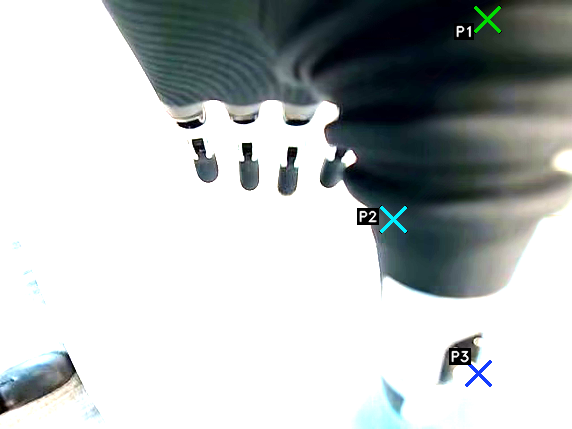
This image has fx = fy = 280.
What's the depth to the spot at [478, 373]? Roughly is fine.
9 inches.
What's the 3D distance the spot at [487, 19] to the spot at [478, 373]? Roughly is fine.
11 inches.
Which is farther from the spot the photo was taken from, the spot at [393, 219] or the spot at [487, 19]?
The spot at [393, 219].
